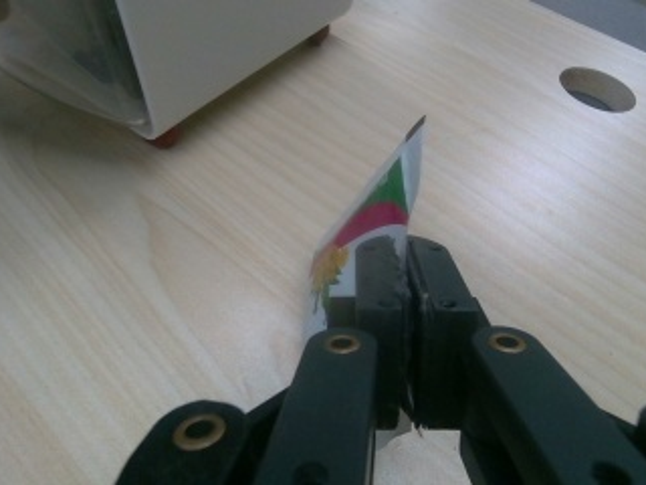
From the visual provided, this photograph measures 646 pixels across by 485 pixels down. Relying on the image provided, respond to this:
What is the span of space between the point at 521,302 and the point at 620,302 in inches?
1.72

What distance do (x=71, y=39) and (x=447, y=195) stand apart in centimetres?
15.9

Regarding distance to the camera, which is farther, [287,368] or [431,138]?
[431,138]

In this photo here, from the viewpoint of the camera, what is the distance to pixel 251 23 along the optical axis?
0.644 ft

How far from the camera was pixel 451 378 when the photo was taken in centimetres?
7.7

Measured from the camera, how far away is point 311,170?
204 mm

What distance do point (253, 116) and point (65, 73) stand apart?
3.19 inches

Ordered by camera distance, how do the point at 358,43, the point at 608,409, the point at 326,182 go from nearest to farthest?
the point at 608,409, the point at 326,182, the point at 358,43

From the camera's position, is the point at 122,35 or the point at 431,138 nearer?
the point at 122,35

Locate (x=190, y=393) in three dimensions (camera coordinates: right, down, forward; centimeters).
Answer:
(-4.1, 4.7, 14.1)

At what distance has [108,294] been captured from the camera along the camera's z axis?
0.16 metres

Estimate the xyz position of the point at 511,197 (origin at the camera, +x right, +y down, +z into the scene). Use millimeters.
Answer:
(90, -22, 203)

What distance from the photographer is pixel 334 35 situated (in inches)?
10.91

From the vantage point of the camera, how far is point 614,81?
0.907 feet

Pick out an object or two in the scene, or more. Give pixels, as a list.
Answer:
- thin sachet (374, 215)

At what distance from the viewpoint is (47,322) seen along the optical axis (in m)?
0.15

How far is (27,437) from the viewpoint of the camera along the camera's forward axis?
0.432ft

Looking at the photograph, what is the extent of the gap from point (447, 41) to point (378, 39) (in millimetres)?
48
